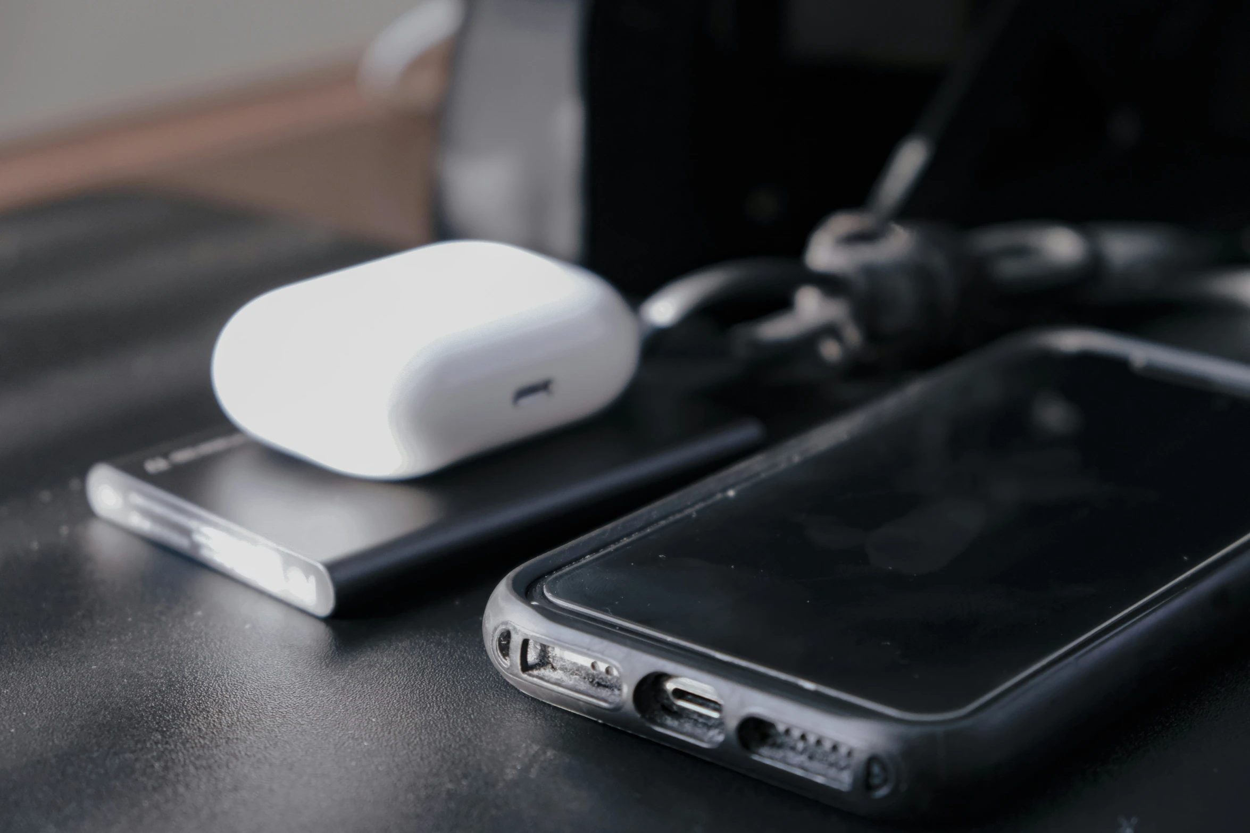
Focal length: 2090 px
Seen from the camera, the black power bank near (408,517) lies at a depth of 361 millimeters.
